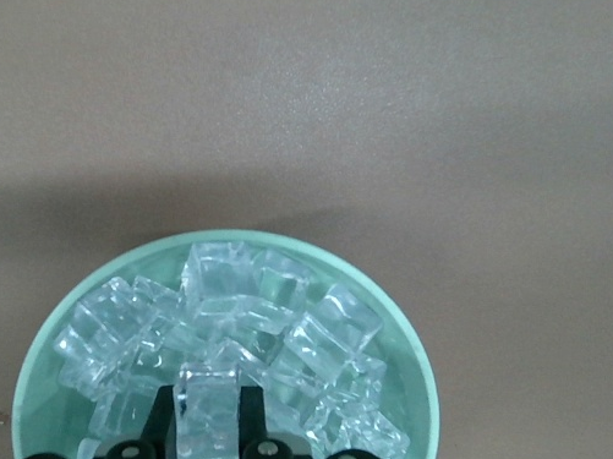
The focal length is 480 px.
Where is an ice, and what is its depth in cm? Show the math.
Location: (207, 388)
Opposite edges: (206, 364), (206, 458)
Size in the image = 458 − 364 = 94 px
Actual size ≈ 2.9 cm
Depth = focal length × actual size ÷ size in the image = 480 × 2.9 ÷ 94 = 14.8 cm
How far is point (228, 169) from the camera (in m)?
0.186
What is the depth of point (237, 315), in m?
0.162
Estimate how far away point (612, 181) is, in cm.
19.1
